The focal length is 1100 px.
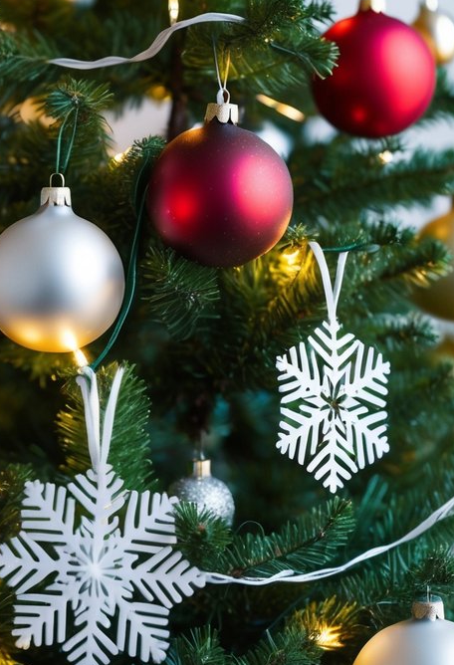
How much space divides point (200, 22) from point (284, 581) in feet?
1.23

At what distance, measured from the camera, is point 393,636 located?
660 mm

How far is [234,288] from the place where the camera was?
773 millimetres

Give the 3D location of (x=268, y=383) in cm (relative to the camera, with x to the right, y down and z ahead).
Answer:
(3, 4, 80)

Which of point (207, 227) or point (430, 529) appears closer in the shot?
point (207, 227)

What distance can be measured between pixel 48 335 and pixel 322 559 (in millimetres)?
223

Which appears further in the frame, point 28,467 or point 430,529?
point 430,529

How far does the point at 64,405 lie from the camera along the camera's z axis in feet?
2.91

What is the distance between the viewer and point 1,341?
2.71 ft

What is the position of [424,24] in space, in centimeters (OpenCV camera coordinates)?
(18, -28, 98)

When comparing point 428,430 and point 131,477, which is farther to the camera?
point 428,430

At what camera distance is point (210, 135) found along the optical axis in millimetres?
644

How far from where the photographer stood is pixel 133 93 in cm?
85

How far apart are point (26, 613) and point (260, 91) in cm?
38

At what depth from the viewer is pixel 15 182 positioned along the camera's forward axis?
0.81 m

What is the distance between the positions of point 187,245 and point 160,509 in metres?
0.15

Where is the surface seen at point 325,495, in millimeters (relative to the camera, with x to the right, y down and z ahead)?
(79, 130, 899)

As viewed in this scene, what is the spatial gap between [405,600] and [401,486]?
19 cm

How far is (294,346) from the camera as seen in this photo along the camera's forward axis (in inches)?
29.0

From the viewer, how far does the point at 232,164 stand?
0.63m

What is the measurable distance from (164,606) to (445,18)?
61 centimetres

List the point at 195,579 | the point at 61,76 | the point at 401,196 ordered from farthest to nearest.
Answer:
the point at 401,196
the point at 61,76
the point at 195,579

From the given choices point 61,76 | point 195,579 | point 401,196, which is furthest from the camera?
point 401,196
